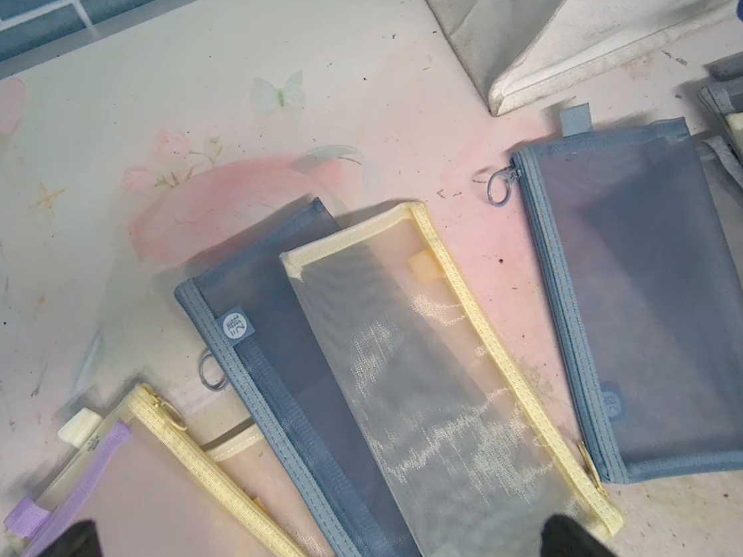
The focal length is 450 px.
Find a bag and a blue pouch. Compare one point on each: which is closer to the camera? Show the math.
Bag: pixel (479, 467), depth ≈ 27.8 cm
Blue pouch: pixel (239, 301), depth ≈ 30.7 cm
Depths: 27.8 < 30.7
Answer: bag
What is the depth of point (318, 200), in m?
0.327
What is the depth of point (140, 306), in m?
0.318
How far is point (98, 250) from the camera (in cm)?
33.0
